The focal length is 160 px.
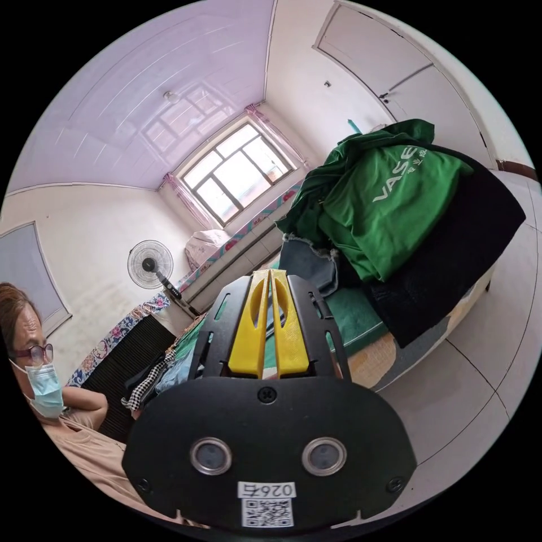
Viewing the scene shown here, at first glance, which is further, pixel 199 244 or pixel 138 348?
pixel 199 244

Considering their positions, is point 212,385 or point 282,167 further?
point 282,167

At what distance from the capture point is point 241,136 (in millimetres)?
3024

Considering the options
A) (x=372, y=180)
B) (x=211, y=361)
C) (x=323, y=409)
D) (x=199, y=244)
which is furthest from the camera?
(x=199, y=244)

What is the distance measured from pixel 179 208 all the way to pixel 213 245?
1.759 m

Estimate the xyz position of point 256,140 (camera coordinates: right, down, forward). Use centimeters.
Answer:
(-42.4, -333.8, 309.7)

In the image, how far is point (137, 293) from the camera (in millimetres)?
1546

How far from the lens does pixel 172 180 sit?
3.095 metres

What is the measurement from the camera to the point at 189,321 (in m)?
2.005

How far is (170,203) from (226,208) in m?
1.517

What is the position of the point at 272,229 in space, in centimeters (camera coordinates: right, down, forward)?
(-1.6, -53.2, 178.7)

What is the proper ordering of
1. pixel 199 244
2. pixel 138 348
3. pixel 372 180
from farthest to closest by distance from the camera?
pixel 199 244 → pixel 138 348 → pixel 372 180

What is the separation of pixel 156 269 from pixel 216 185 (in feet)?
9.976

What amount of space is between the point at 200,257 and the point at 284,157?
3.078 metres

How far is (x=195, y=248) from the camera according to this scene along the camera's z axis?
9.410ft

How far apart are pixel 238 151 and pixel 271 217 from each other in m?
2.961

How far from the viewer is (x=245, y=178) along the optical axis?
11.501 ft

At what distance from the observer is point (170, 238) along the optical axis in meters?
2.823

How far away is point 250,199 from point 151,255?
296.3 centimetres

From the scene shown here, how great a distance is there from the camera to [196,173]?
334.4cm

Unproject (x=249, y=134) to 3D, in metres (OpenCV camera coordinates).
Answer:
(-0.607, -3.492, 3.019)

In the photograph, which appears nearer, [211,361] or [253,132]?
[211,361]

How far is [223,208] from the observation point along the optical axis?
3769 millimetres
